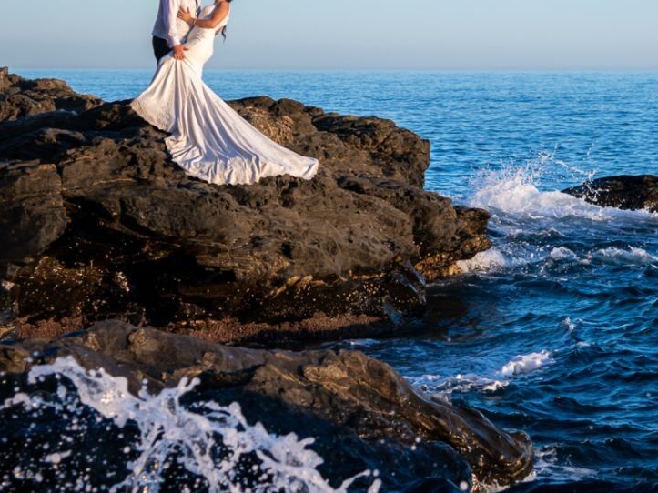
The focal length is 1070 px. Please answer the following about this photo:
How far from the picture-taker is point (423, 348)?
12.5 metres

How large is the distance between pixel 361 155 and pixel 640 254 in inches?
198

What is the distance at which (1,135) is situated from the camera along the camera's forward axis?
48.4ft

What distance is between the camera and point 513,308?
14.4m

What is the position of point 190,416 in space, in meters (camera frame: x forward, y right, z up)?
(6.88, -0.84, -1.04)

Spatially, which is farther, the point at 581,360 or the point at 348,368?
the point at 581,360

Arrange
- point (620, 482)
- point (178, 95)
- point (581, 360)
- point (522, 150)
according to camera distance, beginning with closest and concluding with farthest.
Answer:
point (620, 482), point (581, 360), point (178, 95), point (522, 150)

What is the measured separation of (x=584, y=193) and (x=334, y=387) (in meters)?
17.1

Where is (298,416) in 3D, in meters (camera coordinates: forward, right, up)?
(7.29, -0.19, -1.12)

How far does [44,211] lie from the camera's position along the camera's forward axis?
1231cm

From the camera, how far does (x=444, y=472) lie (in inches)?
284

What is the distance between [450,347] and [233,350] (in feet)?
15.6

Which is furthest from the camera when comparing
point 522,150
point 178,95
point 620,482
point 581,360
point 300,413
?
point 522,150

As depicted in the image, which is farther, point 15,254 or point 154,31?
point 154,31

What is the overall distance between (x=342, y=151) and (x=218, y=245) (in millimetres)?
5708

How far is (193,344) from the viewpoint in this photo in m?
8.25

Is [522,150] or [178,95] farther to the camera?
[522,150]

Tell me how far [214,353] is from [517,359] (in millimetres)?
4798

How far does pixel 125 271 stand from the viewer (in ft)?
42.2

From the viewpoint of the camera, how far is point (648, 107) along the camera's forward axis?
65395 millimetres

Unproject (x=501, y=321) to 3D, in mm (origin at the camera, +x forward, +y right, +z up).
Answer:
(13758, 2220, -969)

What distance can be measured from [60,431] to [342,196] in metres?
8.07

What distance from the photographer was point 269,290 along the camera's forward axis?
12.8 metres
